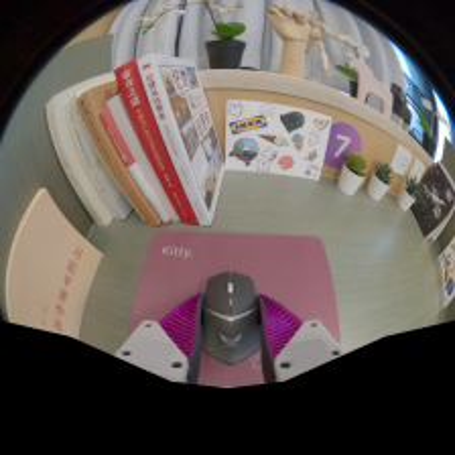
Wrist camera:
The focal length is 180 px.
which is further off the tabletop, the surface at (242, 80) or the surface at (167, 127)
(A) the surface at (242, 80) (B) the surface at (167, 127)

A

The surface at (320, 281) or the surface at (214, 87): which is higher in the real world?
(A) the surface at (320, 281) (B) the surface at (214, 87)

B

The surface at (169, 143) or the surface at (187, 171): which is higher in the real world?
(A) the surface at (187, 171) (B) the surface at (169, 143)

B

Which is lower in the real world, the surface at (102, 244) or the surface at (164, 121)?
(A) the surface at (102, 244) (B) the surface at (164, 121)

A

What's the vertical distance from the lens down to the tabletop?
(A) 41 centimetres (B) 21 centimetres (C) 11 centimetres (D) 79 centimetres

B

